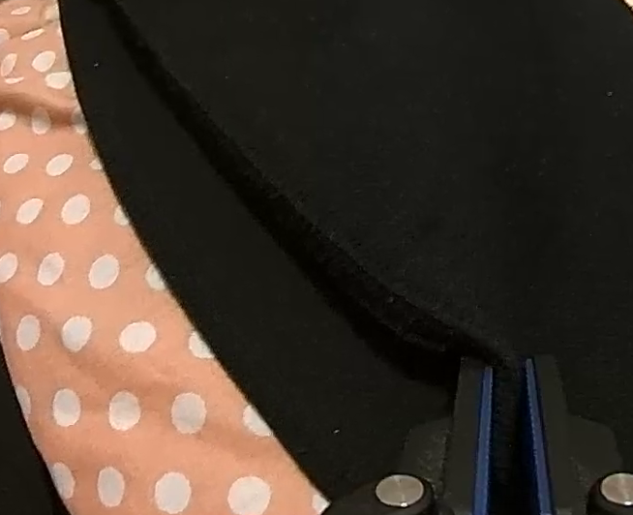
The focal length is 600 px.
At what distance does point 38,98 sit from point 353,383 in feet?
0.524

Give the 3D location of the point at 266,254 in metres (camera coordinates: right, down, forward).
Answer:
(-0.013, -0.001, 0.154)

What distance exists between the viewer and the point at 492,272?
0.134 m

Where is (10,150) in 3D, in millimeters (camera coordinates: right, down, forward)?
(-115, -35, 195)

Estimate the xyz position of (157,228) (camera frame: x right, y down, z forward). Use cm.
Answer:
(-4.6, -0.7, 16.7)

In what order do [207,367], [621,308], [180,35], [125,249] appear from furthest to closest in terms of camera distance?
[180,35]
[125,249]
[207,367]
[621,308]

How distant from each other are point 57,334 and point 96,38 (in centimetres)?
12.1

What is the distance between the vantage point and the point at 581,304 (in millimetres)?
127

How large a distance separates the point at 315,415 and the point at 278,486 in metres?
0.019

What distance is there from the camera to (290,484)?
5.06 inches

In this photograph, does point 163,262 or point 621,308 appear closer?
point 621,308

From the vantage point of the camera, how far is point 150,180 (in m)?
0.175

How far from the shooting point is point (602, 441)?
0.273ft

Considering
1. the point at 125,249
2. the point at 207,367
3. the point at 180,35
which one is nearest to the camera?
the point at 207,367

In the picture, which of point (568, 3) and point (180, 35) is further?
point (180, 35)

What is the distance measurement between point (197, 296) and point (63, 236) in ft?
0.176

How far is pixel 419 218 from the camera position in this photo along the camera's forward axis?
14.3cm

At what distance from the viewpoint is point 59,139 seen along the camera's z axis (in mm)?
195

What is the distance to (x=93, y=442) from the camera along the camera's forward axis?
141mm

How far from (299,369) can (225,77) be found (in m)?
0.092

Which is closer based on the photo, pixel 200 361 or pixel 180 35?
pixel 200 361

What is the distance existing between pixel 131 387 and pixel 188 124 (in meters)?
0.081

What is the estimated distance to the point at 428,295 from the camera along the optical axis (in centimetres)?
13.3
